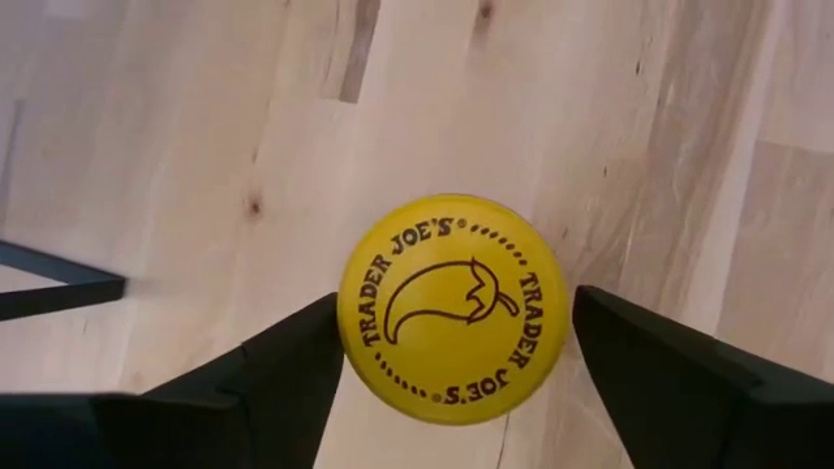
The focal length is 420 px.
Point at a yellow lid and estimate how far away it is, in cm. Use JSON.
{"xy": [452, 292], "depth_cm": 8.2}
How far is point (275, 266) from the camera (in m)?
0.201
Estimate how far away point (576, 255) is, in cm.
18.8
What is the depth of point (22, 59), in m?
0.217
